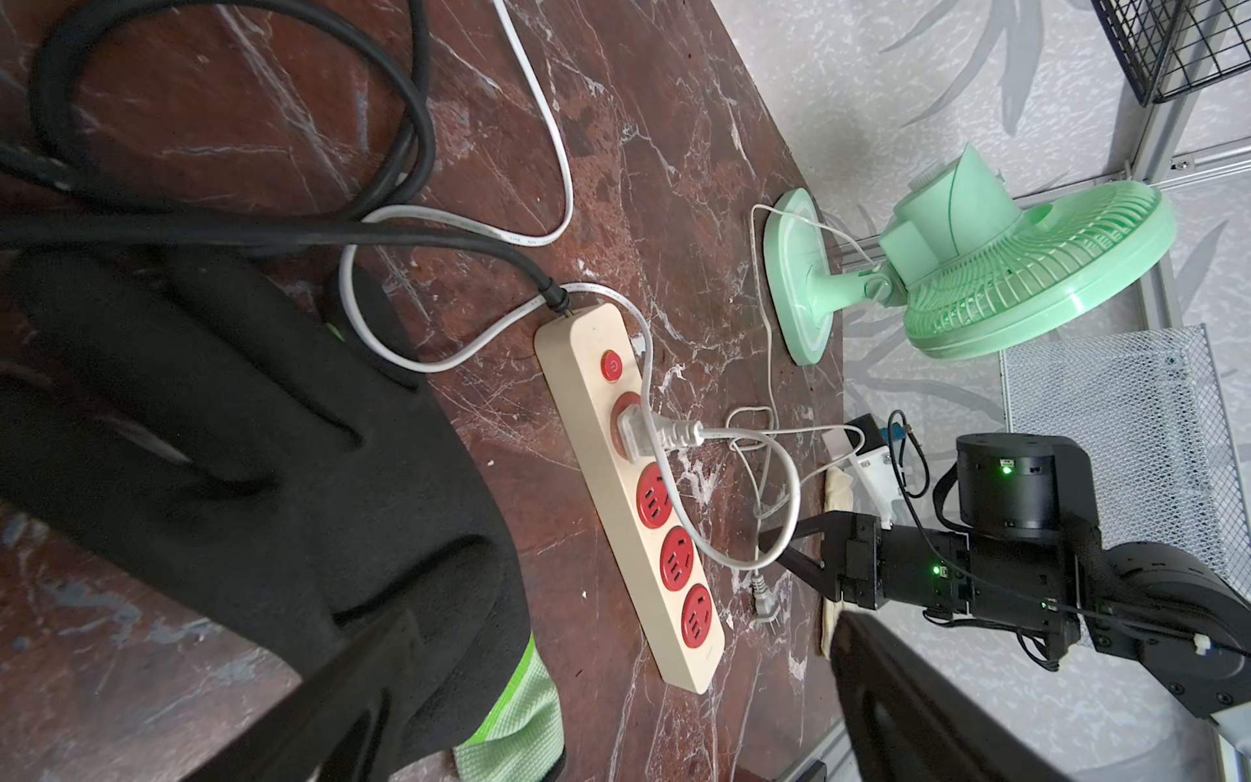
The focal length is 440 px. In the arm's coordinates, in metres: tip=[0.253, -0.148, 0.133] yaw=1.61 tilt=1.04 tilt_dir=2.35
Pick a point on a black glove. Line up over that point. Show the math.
Black glove: at (236, 442)
Where the gripper would land: (389, 564)
Offset right in the picture ≈ -0.049 m
Offset up in the picture ≈ 0.042 m
Picture right, in the arm's axes = (cos(yaw), sin(yaw)) = (cos(1.61), sin(1.61)) = (-0.039, 0.999)
Picture up, in the arm's axes = (-sin(yaw), cos(yaw)) = (-0.999, -0.039)
Move = offset right × picture right + offset up × picture up = -0.049 × (-0.039, 0.999) + 0.042 × (-0.999, -0.039) = (-0.040, -0.051) m
Goal = tip + move = (0.253, -0.148) + (-0.040, -0.051) = (0.213, -0.199) m
Length of the move = √((-0.040)² + (-0.051)²) = 0.065 m
Already lined up (within 0.02 m)? 0.065 ≥ 0.02, so no
